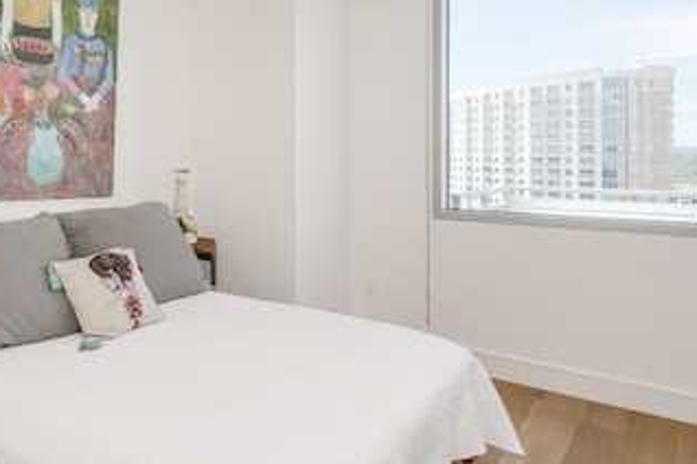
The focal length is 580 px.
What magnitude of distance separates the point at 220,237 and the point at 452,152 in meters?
1.50

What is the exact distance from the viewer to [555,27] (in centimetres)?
338

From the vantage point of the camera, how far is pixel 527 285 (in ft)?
11.7

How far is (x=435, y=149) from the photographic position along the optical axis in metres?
3.67

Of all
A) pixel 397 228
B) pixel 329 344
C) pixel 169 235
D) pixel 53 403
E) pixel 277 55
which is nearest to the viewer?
pixel 53 403

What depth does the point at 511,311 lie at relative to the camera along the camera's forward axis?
3610 millimetres

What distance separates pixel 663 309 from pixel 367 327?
170cm

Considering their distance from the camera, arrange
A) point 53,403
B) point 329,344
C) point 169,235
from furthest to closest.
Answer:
1. point 169,235
2. point 329,344
3. point 53,403

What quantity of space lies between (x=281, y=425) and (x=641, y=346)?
243 cm

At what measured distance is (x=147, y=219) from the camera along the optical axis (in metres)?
2.58

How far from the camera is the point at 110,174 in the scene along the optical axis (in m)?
2.98

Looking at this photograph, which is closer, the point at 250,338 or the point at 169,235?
the point at 250,338

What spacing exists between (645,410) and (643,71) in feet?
5.44

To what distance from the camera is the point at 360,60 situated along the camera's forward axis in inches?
150

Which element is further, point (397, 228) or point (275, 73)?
point (397, 228)

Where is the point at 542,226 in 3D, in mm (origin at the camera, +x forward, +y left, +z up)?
(3484, -991, 61)

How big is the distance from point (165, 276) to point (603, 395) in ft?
7.59

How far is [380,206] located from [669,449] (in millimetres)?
1777

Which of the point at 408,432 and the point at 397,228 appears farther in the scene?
the point at 397,228

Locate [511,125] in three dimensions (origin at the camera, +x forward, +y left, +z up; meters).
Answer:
(3.56, -0.89, 0.63)

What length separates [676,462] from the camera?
287cm

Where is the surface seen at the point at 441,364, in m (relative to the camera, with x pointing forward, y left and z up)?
(2.04, -0.26, -0.41)

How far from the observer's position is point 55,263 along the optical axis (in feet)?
6.67
